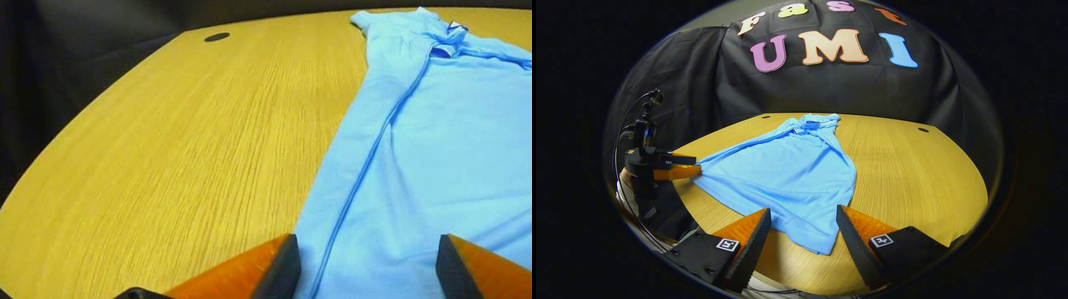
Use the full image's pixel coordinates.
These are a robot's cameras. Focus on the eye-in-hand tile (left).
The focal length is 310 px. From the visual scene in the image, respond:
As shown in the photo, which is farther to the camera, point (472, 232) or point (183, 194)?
point (183, 194)

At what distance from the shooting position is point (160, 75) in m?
0.484

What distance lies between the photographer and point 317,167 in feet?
0.724

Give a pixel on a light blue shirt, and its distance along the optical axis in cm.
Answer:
(487, 154), 17.7 cm

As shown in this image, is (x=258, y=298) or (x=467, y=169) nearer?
(x=258, y=298)

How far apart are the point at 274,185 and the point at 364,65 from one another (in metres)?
0.230

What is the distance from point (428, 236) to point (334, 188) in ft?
0.225

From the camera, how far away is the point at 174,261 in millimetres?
176

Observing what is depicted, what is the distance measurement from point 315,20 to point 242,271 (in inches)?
23.86

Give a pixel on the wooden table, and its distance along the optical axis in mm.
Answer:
[159, 154], 282 mm

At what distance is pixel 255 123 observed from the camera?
29.1cm

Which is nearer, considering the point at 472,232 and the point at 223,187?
the point at 472,232

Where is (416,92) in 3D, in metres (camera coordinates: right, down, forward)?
(0.142, -0.062, 0.263)

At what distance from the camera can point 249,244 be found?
0.177 metres

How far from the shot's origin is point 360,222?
0.167 meters

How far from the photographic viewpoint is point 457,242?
0.117 m

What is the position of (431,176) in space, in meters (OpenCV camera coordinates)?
(0.106, 0.022, 0.179)

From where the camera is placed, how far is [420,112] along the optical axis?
0.782 ft

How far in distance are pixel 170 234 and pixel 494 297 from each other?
18.6cm
